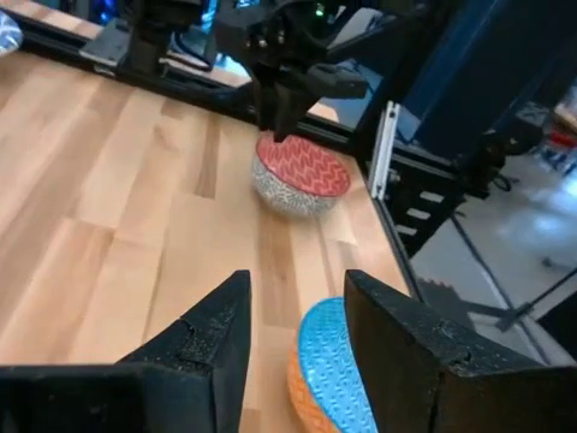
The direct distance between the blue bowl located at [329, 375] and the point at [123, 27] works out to 66.7 cm.
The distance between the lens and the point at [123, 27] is 65.4 cm.
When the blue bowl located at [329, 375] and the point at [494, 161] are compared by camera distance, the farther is the point at [494, 161].
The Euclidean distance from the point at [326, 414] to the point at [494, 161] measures 65.6 cm.
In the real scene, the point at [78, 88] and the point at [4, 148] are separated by 17.5 cm, point to point.
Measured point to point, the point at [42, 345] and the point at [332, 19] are 37.0 cm apart.
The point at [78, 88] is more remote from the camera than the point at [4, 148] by 14.0 cm.
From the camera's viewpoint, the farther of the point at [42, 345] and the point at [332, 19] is the point at [332, 19].
